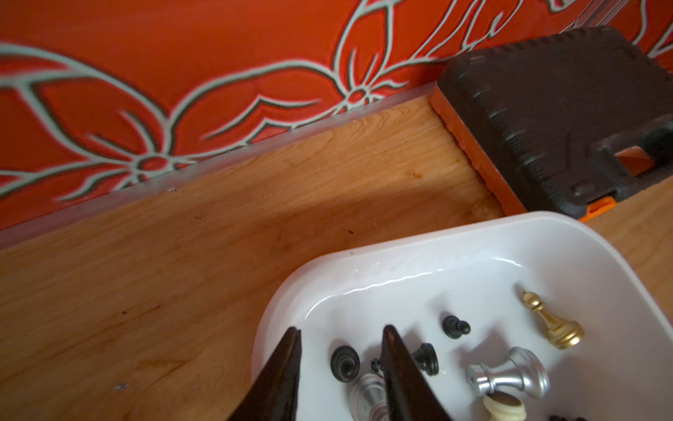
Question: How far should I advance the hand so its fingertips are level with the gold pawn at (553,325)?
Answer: ~6.3 cm

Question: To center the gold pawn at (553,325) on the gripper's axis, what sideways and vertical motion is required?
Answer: 16.7 cm to the right / 7.5 cm down

